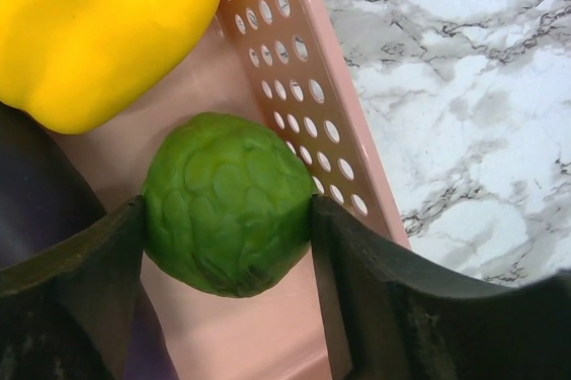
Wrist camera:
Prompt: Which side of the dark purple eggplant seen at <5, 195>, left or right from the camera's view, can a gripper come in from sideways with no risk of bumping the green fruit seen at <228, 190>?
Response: Left.

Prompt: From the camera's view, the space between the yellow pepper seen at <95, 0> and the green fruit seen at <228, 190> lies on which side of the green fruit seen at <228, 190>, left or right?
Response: Left.

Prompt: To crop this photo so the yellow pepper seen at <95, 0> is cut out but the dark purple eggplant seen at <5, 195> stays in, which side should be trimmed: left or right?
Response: Right.

